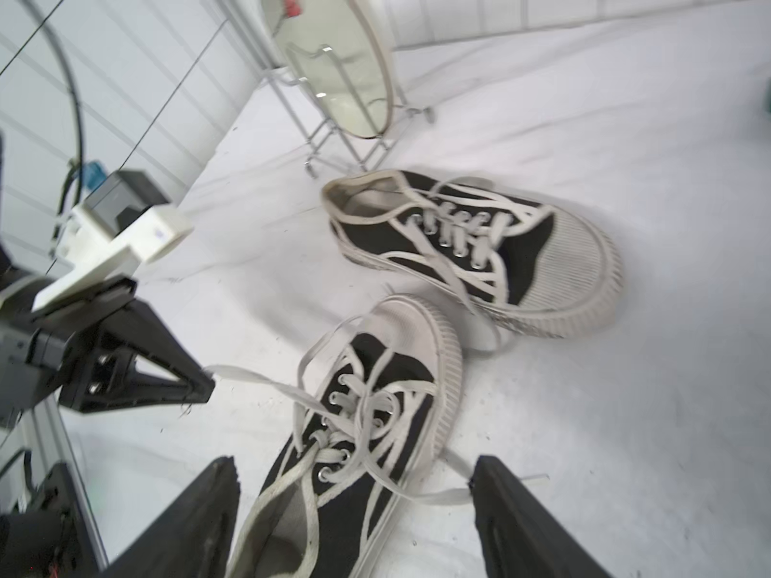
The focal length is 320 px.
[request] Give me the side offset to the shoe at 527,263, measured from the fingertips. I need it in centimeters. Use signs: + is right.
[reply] 11.8
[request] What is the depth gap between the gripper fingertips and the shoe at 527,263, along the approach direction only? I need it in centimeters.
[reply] 14.8
